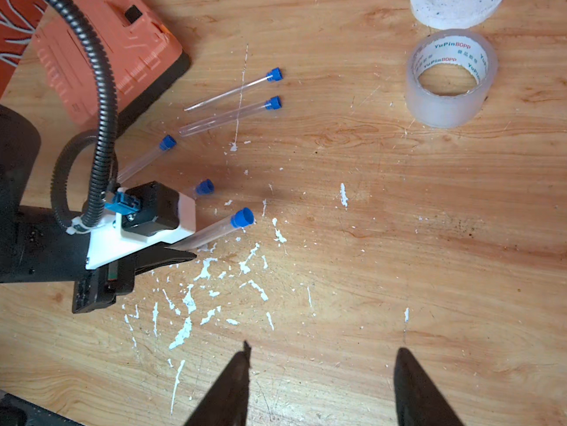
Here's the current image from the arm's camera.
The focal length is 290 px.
From the fingertips, the distance to the white tape roll @ x=441, y=12 comes to 44.0 centimeters.
Along the tool axis, the blue stopper @ x=243, y=220 sits beyond the tool tip by 18.5 centimeters.
Seen from the wrist camera, the blue stopper @ x=243, y=220 is offset from the fingertips by 8.0 centimeters to the left.
